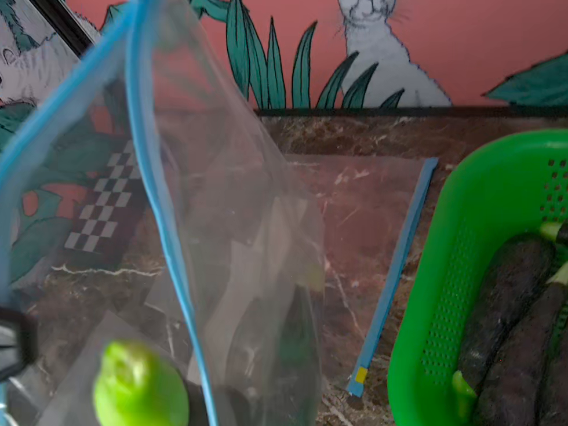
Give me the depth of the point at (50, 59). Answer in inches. 26.8
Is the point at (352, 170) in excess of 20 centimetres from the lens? yes
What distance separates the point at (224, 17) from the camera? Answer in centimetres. 57.5
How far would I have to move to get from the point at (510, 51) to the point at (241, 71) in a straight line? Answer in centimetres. 35.3
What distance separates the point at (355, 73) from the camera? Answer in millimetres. 570
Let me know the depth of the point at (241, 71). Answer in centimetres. 64.4
